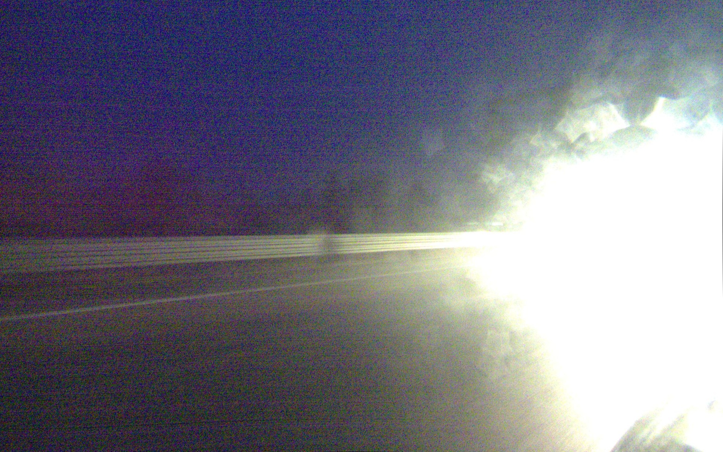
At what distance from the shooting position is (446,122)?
1018mm

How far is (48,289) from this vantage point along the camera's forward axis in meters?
8.41

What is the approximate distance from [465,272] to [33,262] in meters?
11.0

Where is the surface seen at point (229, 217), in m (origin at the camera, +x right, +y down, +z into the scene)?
(-23.15, -0.65, 68.03)

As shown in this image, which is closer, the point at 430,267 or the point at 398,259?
the point at 430,267

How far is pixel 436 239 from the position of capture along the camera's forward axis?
58.4 feet

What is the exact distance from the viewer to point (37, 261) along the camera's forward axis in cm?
861

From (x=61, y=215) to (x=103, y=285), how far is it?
4261 mm

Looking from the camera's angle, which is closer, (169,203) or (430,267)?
(430,267)

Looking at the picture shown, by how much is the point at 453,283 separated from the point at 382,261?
556 centimetres

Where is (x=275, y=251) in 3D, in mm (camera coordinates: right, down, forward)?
(-2727, 957, 12470)

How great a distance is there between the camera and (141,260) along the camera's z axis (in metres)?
9.96

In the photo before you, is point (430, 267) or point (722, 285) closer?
point (722, 285)

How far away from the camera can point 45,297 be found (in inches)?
326

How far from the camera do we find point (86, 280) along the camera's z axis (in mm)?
9024

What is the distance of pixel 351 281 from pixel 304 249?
3973 mm

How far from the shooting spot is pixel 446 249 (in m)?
19.1

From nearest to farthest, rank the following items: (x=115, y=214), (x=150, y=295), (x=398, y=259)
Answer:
1. (x=150, y=295)
2. (x=398, y=259)
3. (x=115, y=214)

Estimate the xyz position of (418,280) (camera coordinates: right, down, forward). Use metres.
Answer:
(1.63, 1.49, 9.92)

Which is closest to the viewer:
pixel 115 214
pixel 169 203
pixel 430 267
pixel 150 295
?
pixel 150 295

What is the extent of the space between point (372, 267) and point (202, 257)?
17.3 feet

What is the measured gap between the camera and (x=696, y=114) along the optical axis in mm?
17068

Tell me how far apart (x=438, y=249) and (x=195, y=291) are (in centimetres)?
1131
